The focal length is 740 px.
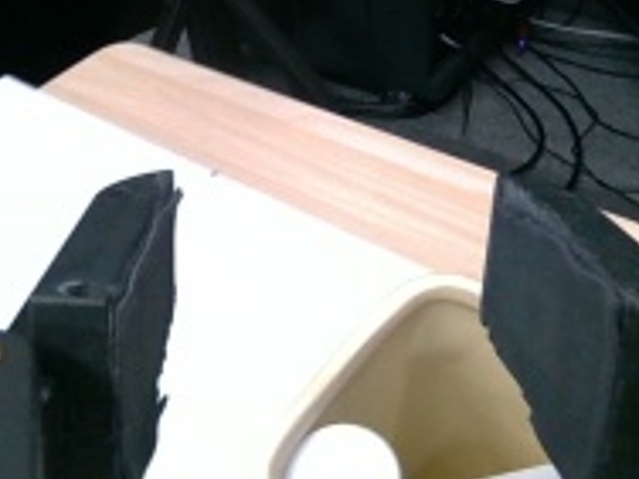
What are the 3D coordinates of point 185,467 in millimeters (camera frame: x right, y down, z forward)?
(-51, 86, 285)

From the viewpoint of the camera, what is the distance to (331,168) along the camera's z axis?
42.5 cm

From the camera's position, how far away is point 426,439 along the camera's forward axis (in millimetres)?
231

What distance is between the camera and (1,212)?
15.48 inches

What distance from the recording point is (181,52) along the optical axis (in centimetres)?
144.1

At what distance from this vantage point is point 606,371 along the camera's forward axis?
0.249ft

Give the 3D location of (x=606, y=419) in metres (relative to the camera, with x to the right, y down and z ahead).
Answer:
(0.028, 0.017, 0.077)

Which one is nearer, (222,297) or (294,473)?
(294,473)

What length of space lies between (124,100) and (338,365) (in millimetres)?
368

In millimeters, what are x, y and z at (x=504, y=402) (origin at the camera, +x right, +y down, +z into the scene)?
(50, 44, 213)

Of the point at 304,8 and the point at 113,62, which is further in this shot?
the point at 304,8

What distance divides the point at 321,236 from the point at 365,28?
3.628 feet

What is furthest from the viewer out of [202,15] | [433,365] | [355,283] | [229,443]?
[202,15]

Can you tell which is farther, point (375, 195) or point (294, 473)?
point (375, 195)

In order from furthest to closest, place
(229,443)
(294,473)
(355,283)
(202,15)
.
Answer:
(202,15)
(355,283)
(229,443)
(294,473)

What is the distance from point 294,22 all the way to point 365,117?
0.779ft

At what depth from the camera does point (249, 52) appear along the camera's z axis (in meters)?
1.49

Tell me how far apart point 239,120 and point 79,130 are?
0.10 meters

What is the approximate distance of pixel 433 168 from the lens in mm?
418

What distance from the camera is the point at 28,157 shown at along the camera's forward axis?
42.4 cm

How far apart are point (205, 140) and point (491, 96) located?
1.17 metres

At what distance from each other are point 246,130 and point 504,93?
3.838 ft

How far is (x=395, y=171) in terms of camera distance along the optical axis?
1.375ft
